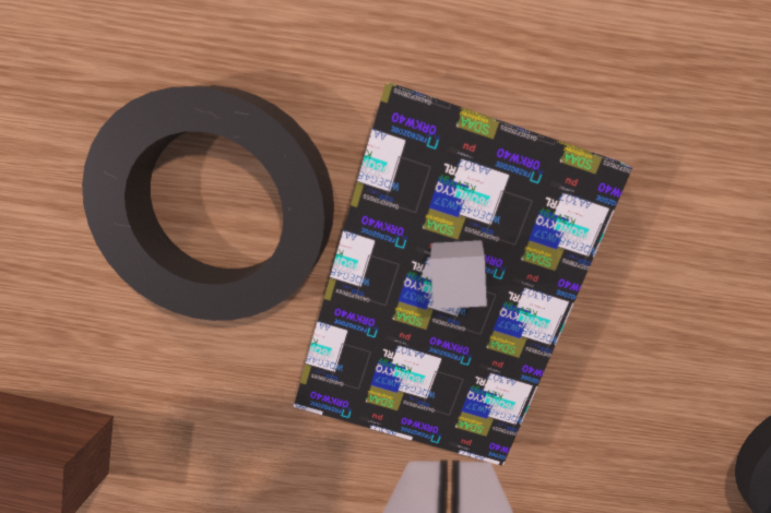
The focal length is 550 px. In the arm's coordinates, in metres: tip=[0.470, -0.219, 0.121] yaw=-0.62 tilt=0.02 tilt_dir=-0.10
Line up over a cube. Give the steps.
Cube: at (458, 274)
Spot straight below the gripper: (450, 273)
Error right in the image ≈ 0.003 m
Error up in the image ≈ 0.000 m
Image right, in the arm's axes = (cos(yaw), sin(yaw)) = (cos(-0.62), sin(-0.62)) = (0.814, -0.581)
Image up, in the arm's axes = (-sin(yaw), cos(yaw)) = (0.581, 0.814)
Move = error right × image right + error up × image up = 0.003 × (0.814, -0.581) + 0.000 × (0.581, 0.814) = (0.002, -0.002) m
New position = tip + move = (0.470, -0.219) + (0.002, -0.002) = (0.472, -0.221) m
Distance to move = √(0.002² + (-0.002)²) = 0.003 m
Lined up already (within 0.02 m)? 0.003 < 0.02, so yes
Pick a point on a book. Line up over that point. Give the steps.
Book: at (388, 284)
Spot straight below the gripper: (450, 273)
Error right in the image ≈ -0.033 m
Error up in the image ≈ -0.015 m
Image right, in the arm's axes = (cos(yaw), sin(yaw)) = (cos(-0.62), sin(-0.62)) = (0.814, -0.581)
Image up, in the arm's axes = (-sin(yaw), cos(yaw)) = (0.581, 0.814)
Move = error right × image right + error up × image up = -0.033 × (0.814, -0.581) + (-0.015) × (0.581, 0.814) = (-0.036, 0.007) m
New position = tip + move = (0.470, -0.219) + (-0.036, 0.007) = (0.434, -0.212) m
Distance to move = √((-0.036)² + 0.007²) = 0.037 m
Lined up already (within 0.02 m)? 0.037 ≥ 0.02, so no
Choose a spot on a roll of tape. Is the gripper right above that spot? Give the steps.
Roll of tape: at (141, 230)
Spot straight below the gripper: (450, 273)
Error right in the image ≈ -0.156 m
Error up in the image ≈ 0.012 m
Image right, in the arm's axes = (cos(yaw), sin(yaw)) = (cos(-0.62), sin(-0.62)) = (0.814, -0.581)
Image up, in the arm's axes = (-sin(yaw), cos(yaw)) = (0.581, 0.814)
Move = error right × image right + error up × image up = -0.156 × (0.814, -0.581) + 0.012 × (0.581, 0.814) = (-0.120, 0.100) m
New position = tip + move = (0.470, -0.219) + (-0.120, 0.100) = (0.350, -0.119) m
Distance to move = √((-0.120)² + 0.100²) = 0.156 m
Lined up (within 0.02 m)? 0.156 ≥ 0.02, so no
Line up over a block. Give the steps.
Block: at (43, 454)
Spot straight below the gripper: (450, 273)
Error right in the image ≈ -0.215 m
Error up in the image ≈ -0.105 m
Image right, in the arm's axes = (cos(yaw), sin(yaw)) = (cos(-0.62), sin(-0.62)) = (0.814, -0.581)
Image up, in the arm's axes = (-sin(yaw), cos(yaw)) = (0.581, 0.814)
Move = error right × image right + error up × image up = -0.215 × (0.814, -0.581) + (-0.105) × (0.581, 0.814) = (-0.236, 0.039) m
New position = tip + move = (0.470, -0.219) + (-0.236, 0.039) = (0.234, -0.180) m
Distance to move = √((-0.236)² + 0.039²) = 0.239 m
Lined up already (within 0.02 m)? 0.239 ≥ 0.02, so no
